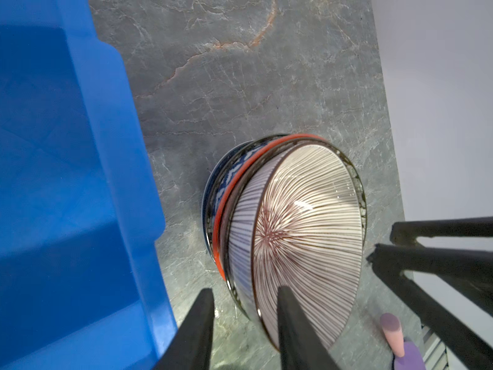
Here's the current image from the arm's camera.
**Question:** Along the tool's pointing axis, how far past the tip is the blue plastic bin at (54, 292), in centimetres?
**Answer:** 4.4

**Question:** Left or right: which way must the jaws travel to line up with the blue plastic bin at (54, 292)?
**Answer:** left

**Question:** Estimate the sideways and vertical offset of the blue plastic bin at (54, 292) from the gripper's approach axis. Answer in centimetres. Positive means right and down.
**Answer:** (-13.8, 5.0)

